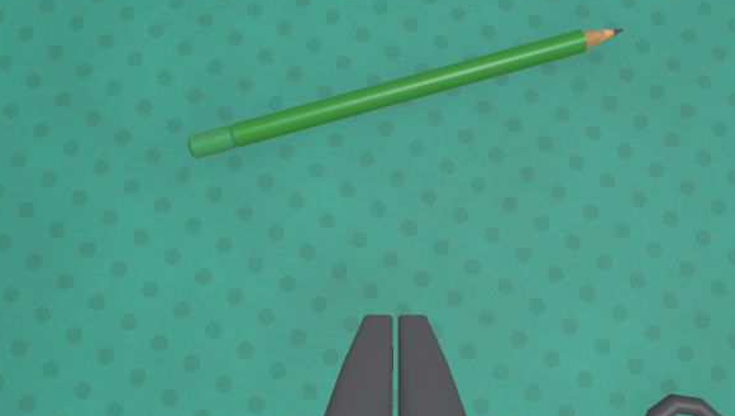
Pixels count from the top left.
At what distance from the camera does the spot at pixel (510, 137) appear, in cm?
17.7 cm
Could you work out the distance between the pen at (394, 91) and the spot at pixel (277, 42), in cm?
3.9 cm
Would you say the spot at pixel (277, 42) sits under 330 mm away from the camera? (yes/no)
yes
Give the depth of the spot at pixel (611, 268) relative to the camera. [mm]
172 mm
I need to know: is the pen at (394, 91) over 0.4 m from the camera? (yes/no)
no
